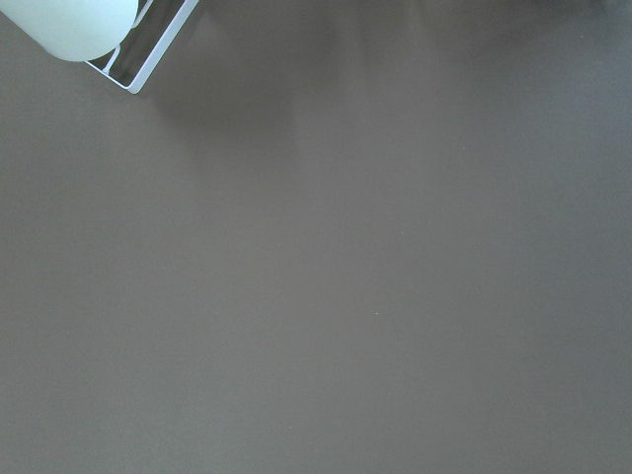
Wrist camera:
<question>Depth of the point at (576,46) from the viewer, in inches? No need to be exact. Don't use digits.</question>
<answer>fourteen inches</answer>
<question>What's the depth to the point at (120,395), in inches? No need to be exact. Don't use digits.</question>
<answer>fifteen inches</answer>
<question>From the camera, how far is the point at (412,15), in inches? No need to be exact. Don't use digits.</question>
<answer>fourteen inches</answer>
